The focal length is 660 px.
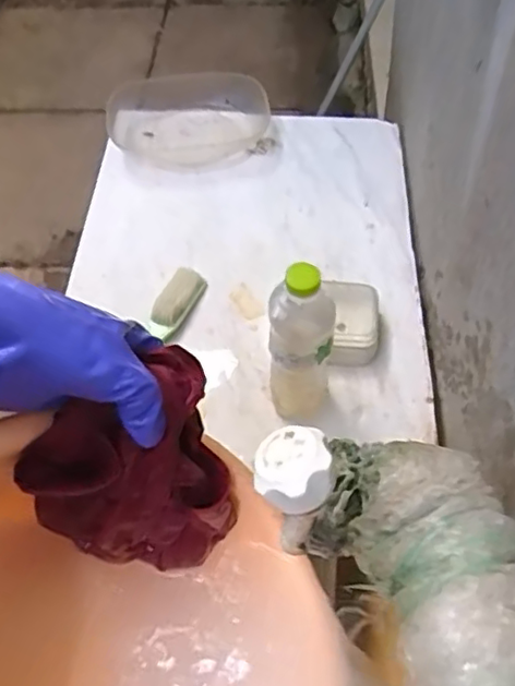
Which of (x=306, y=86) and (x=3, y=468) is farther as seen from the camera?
(x=306, y=86)

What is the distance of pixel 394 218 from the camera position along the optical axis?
0.90 m

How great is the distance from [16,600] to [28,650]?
0.03 m

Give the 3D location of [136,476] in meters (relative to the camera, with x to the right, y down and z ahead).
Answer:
(-0.075, 0.082, 0.436)

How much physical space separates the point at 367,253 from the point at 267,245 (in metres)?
0.14

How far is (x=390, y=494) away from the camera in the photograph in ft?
1.15

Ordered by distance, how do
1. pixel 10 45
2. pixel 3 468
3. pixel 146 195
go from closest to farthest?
pixel 3 468
pixel 146 195
pixel 10 45

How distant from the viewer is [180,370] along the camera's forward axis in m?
0.46

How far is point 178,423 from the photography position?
0.45 meters

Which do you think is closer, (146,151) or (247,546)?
(247,546)

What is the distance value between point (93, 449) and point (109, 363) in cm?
6.7

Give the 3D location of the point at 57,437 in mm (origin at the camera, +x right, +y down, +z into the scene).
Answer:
(-122, 57, 428)

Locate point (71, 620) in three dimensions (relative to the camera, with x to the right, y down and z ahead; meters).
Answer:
(-0.128, 0.191, 0.497)

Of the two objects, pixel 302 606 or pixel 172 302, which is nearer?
pixel 302 606

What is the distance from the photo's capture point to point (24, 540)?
0.50m

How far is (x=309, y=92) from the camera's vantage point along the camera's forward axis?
5.707ft

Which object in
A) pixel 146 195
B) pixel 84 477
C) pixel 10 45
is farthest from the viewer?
pixel 10 45

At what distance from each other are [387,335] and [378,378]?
0.06 meters

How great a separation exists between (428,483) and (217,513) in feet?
0.67

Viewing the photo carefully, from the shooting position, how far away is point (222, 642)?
50.7 centimetres

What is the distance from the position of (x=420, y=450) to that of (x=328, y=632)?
0.714ft

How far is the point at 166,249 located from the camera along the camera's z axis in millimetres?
897

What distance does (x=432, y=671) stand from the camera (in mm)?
295
